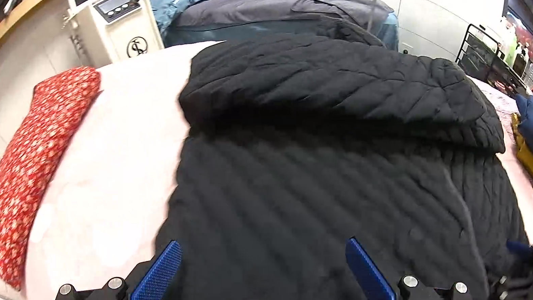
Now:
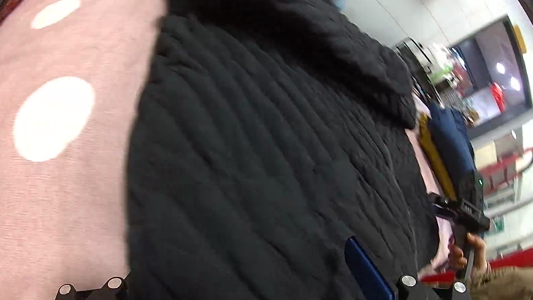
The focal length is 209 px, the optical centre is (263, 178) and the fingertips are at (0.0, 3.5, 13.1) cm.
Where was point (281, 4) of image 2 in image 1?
[263, 95]
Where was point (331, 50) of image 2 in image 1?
[353, 114]
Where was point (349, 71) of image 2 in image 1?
[392, 124]
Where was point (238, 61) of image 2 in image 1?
[240, 180]
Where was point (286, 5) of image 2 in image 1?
[268, 94]
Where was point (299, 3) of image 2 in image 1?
[289, 79]
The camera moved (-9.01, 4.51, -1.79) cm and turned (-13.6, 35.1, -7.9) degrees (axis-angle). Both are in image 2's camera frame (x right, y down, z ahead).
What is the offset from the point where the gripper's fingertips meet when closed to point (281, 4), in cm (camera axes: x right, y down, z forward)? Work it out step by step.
Match in image 1: (263, 95)
Lens distortion: large, but it mostly cancels out here
With the camera's turn undone = (263, 95) rotated by (13.6, -35.1, 7.9) degrees = (126, -8)
Shift in x = 126 − 281 = -155 px
Pixels from centre = 126 − 263 = -137 px
Depth = (focal length × move right − pixels from centre × move ahead) ÷ shift = (209 × (-9.01) − (-137) × (-1.79)) ÷ (-155) = (-1883.09 − 245.23) ÷ (-155) = -2128.32 ÷ (-155) = 13.7 cm
Right of the camera ≈ 1.6 cm
Down from the camera ≈ -15.4 cm
From the fingertips = (right, down, depth) − fingertips = (1.6, -15.4, 13.7) − (0.0, 3.5, 13.1) = (1.6, -18.9, 0.6) cm
Between the fingers? no
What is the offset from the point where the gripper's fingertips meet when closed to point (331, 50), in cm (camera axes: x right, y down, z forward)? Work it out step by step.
Match in image 1: (353, 114)
Lens distortion: large, but it mostly cancels out here
With the camera's turn undone = (353, 114) rotated by (13.6, -35.1, 7.9) degrees = (233, 66)
Shift in x = 233 − 331 = -98 px
Pixels from centre = 233 − 263 = -30 px
Depth = (focal length × move right − pixels from centre × move ahead) ÷ shift = (209 × (-9.01) − (-30) × (-1.79)) ÷ (-98) = (-1883.09 − 53.7) ÷ (-98) = -1936.79 ÷ (-98) = 19.8 cm
Right of the camera ≈ 7.7 cm
Down from the camera ≈ -14.6 cm
From the fingertips = (right, down, depth) − fingertips = (7.7, -14.6, 19.8) − (0.0, 3.5, 13.1) = (7.7, -18.1, 6.7) cm
Between the fingers? no
